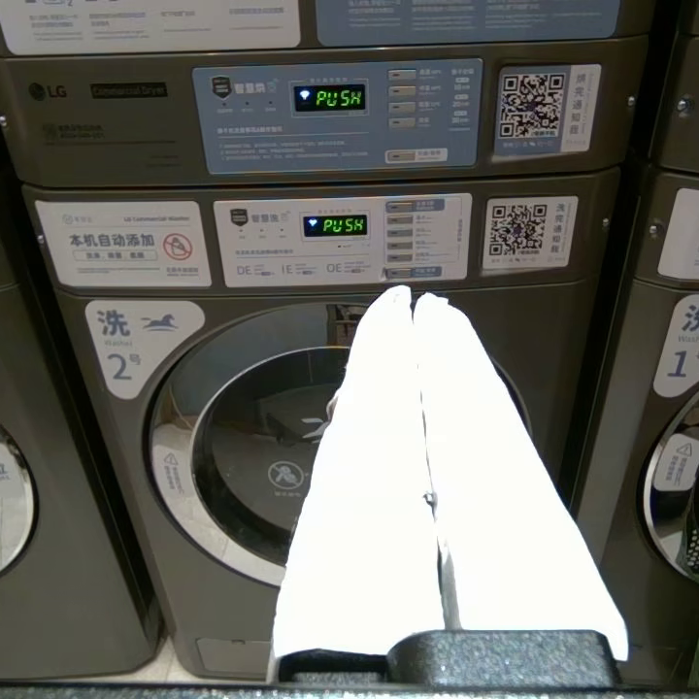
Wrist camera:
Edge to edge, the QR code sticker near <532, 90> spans 6 centimeters.
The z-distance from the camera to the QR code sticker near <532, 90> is 64 centimeters.
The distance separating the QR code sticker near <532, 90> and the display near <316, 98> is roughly 21 centimeters.
